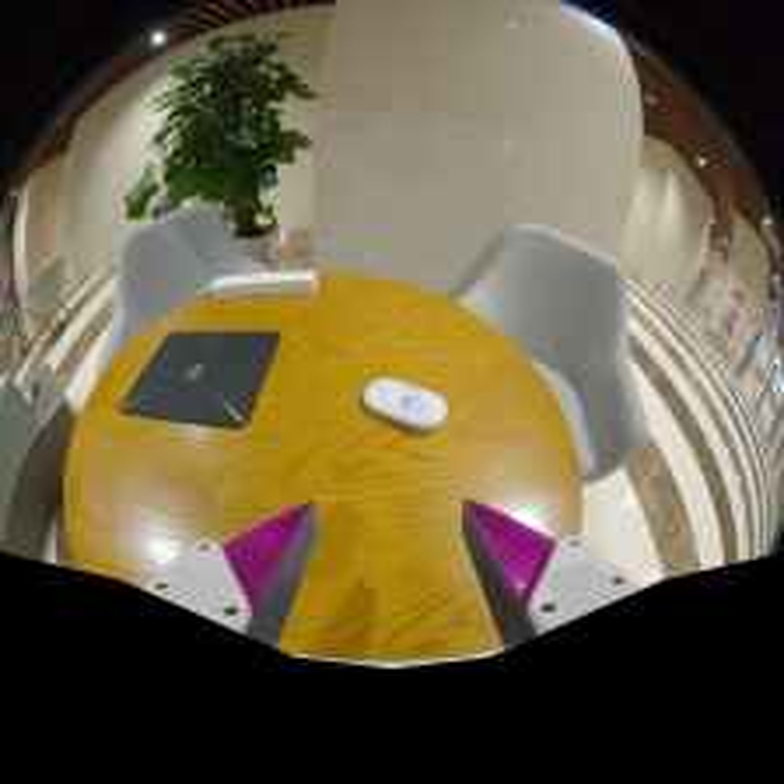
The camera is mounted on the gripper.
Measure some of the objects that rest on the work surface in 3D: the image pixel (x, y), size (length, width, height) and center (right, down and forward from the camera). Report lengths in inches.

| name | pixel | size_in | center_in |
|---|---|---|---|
| white oval device | [414, 407] | [3.8, 2.0, 1.1] | [0.6, 0.7, 14.8] |

